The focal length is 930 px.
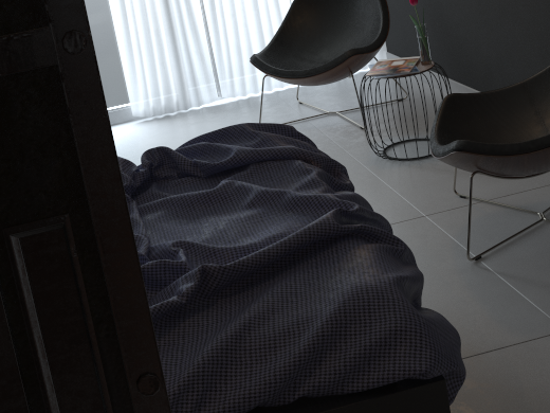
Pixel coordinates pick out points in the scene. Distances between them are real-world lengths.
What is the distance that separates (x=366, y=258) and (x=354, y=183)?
6.76 feet

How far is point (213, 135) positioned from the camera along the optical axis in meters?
3.44

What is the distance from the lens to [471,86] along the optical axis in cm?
537

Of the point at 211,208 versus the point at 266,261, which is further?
the point at 211,208

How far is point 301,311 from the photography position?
2.34 metres

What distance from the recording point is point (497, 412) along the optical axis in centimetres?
273

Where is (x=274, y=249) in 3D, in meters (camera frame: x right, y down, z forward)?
(0.00, 0.11, 2.50)

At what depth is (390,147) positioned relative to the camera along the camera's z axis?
4946mm

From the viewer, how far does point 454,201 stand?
414cm

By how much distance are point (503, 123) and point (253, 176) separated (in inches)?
52.2

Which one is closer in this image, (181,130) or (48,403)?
(48,403)

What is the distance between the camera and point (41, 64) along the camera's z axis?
812 mm

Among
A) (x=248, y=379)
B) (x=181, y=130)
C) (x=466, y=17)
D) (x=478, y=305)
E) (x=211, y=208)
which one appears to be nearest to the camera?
(x=248, y=379)

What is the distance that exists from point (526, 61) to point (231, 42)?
90.9 inches

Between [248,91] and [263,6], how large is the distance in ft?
1.97

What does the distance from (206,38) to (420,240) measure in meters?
2.92

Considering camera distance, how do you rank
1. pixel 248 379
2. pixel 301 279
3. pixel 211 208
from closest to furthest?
pixel 248 379
pixel 301 279
pixel 211 208

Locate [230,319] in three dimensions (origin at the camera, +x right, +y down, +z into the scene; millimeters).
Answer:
(-113, 273, 2382)

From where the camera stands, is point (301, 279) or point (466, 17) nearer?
point (301, 279)

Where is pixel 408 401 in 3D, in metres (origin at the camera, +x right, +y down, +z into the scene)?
(0.30, 0.44, 2.28)

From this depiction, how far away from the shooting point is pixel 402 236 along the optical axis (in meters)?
3.89

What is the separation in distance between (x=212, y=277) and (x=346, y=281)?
34cm

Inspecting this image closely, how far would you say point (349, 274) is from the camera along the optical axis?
2417 millimetres
